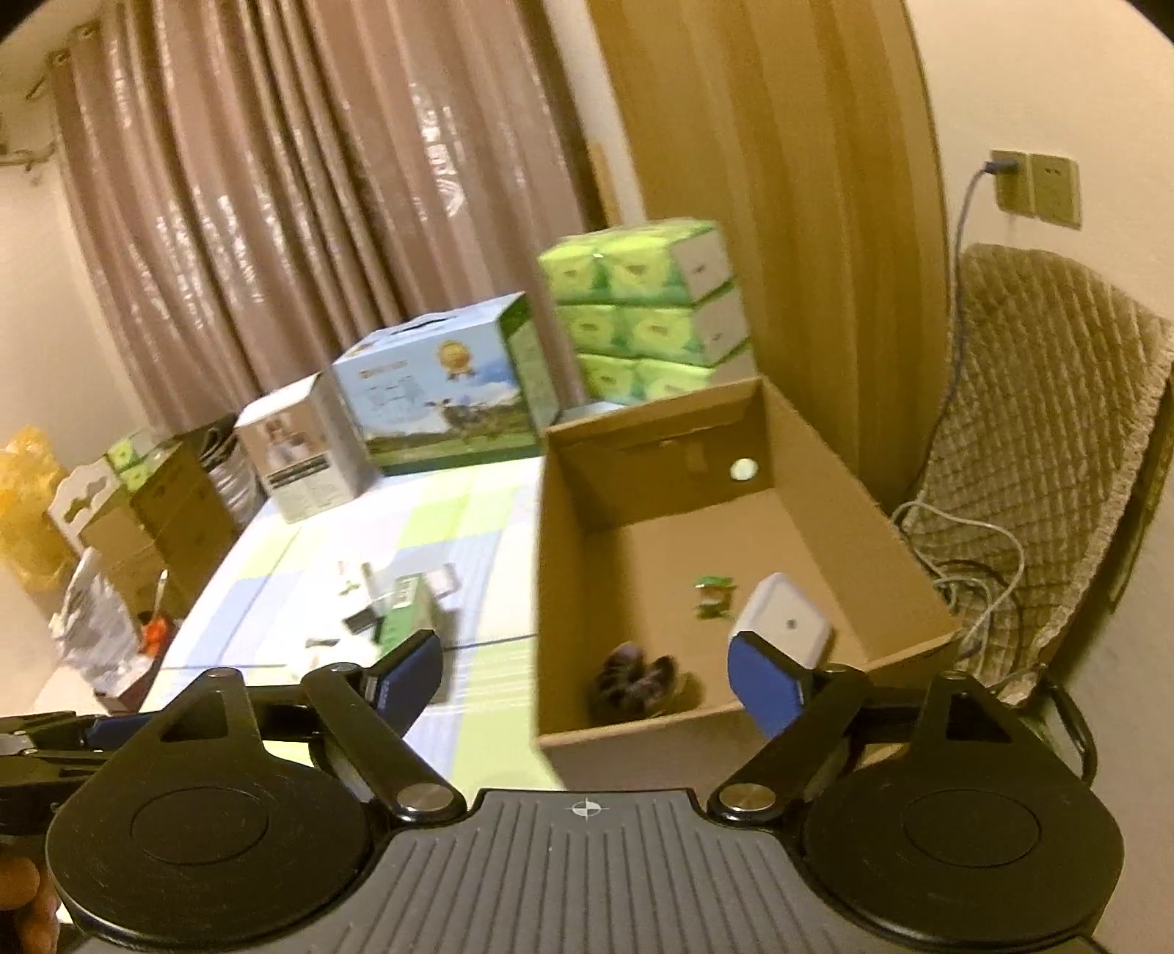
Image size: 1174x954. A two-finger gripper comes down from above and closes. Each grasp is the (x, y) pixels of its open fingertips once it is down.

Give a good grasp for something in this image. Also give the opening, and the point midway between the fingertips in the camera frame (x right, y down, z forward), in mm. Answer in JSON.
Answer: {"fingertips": [[678, 611], [746, 580]], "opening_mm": 66, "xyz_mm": [108, 74, 455]}

